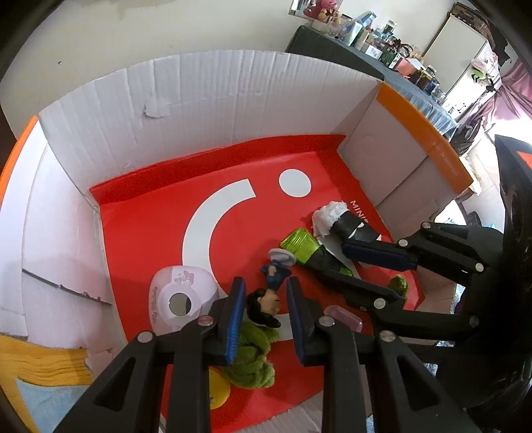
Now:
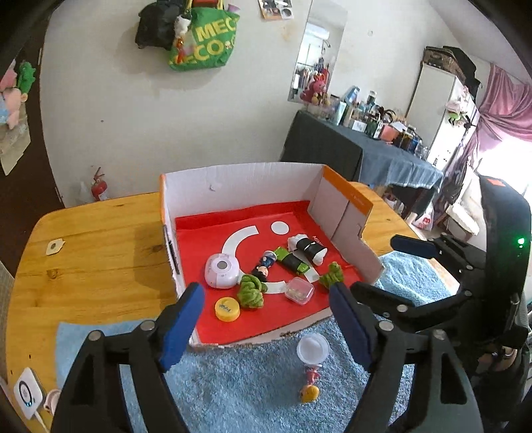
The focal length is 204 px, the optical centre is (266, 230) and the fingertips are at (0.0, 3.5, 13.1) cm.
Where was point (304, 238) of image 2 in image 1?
[344, 213]
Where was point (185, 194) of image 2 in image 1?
[95, 138]
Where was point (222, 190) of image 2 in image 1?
[174, 114]
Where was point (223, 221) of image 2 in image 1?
[187, 174]
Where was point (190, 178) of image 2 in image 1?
[95, 101]
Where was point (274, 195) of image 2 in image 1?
[287, 120]
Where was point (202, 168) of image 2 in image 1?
[119, 72]
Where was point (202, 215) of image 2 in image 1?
[143, 170]
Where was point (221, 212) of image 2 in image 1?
[182, 159]
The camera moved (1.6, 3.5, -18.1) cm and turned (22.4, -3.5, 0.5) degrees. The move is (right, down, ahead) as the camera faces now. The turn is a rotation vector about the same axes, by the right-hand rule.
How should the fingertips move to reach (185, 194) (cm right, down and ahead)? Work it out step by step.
Match in image 1: (95, 138)
Lens distortion: too large to triangulate
Depth by eye: about 29.2 cm
Right of the camera: about -12.4 cm
Down from the camera: about -5.5 cm
From the fingertips = (right, down, depth) - fingertips = (-12.4, -5.5, 29.2) - (0.0, 3.5, 13.1) = (-12.4, -9.0, 16.1) cm
Between the fingers? no
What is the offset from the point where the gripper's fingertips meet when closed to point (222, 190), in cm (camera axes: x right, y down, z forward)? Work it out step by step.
Match in image 1: (174, 114)
Lens distortion: too large to triangulate
Depth by eye: about 32.0 cm
Right of the camera: about -7.1 cm
Down from the camera: about -6.5 cm
From the fingertips = (right, down, depth) - fingertips = (-7.1, -6.5, 32.0) - (0.0, 3.5, 13.1) = (-7.1, -10.0, 18.9) cm
Between the fingers? no
